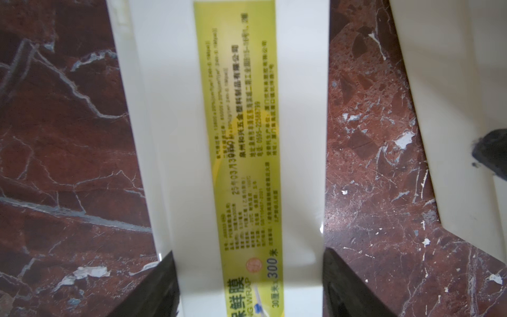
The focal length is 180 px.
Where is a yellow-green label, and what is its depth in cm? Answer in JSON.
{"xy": [236, 29], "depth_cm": 6.5}
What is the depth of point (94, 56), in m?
0.139
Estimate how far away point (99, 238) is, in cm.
16.8
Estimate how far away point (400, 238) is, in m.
0.206
